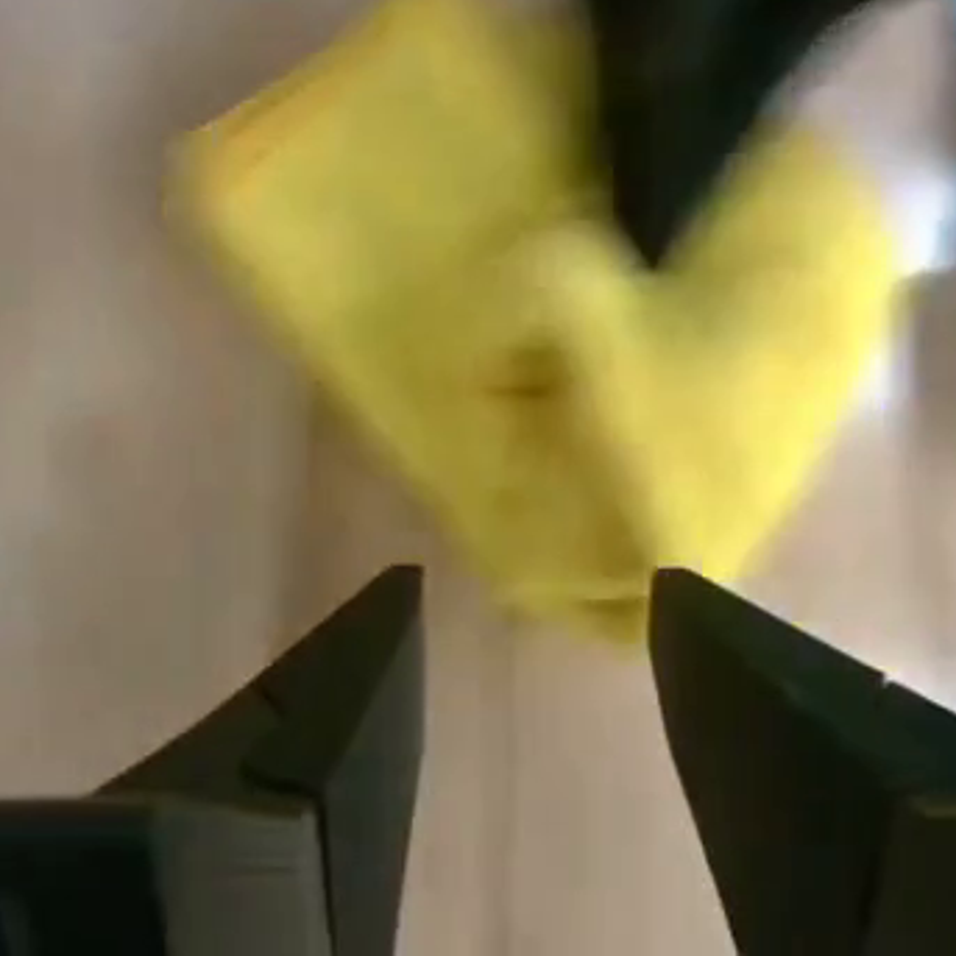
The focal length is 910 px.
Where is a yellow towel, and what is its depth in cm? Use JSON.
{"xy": [600, 399], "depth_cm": 16.2}
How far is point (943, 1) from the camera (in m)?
0.299
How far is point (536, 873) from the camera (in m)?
0.164
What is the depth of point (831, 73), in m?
0.261
